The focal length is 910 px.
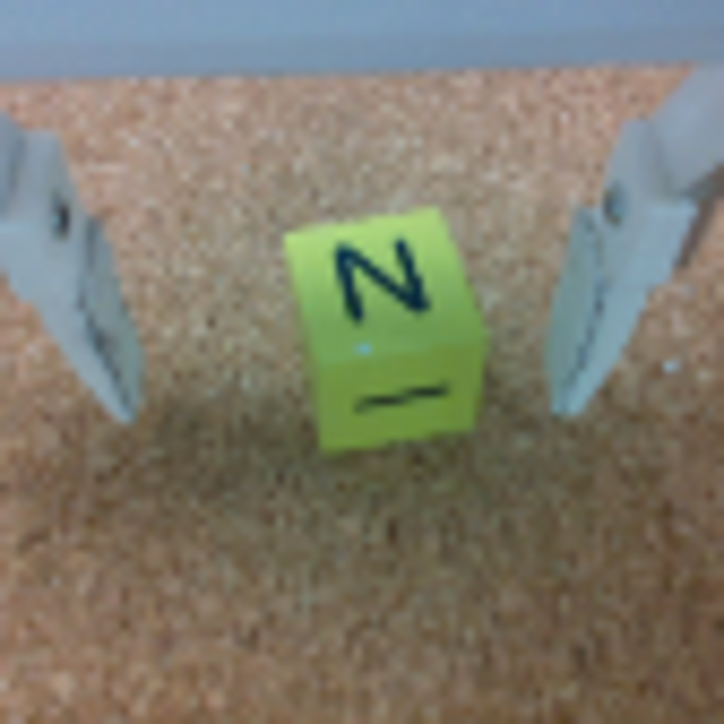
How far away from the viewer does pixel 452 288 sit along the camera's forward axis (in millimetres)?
180

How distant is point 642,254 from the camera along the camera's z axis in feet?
0.47

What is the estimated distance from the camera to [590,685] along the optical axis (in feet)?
0.56

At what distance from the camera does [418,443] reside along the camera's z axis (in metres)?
0.20

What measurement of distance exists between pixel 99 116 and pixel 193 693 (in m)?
0.17

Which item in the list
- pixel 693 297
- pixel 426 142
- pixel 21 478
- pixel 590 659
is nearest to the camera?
pixel 590 659

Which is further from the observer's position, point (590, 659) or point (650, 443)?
point (650, 443)

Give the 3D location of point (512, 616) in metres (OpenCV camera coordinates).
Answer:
(0.028, 0.050, 0.178)

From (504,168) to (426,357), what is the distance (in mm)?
94

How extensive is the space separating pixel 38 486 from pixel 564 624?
0.11 metres

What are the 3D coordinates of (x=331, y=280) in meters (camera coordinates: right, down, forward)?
(-0.008, -0.017, 0.182)

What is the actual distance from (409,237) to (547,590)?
0.08 metres

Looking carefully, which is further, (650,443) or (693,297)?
(693,297)

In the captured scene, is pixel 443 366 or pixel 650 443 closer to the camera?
pixel 443 366

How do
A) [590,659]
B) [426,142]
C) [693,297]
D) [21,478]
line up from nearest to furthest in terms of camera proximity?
[590,659] < [21,478] < [693,297] < [426,142]

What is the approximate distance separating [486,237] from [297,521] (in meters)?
0.09

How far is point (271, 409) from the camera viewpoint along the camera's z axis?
205 millimetres

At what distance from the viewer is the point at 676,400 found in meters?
0.21

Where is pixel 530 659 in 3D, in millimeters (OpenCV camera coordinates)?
(30, 56, 173)

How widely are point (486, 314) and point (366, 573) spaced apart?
0.238 ft

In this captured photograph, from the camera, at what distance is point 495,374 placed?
211 millimetres

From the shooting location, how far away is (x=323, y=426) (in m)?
0.19

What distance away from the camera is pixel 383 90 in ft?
0.88
